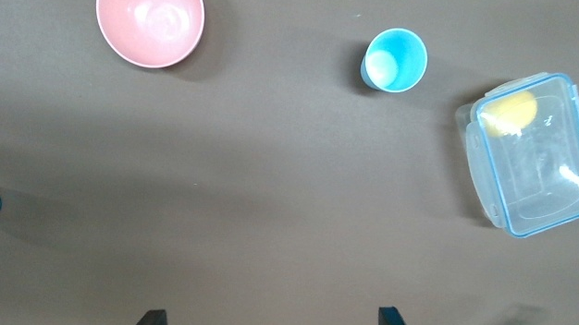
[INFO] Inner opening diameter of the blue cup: 0.07 metres
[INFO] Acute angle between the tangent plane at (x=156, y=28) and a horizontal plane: 6°
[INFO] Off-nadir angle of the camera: 7°
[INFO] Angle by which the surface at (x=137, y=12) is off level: 28°
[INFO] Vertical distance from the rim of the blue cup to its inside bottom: 0.07 metres
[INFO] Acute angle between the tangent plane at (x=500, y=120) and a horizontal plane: 3°
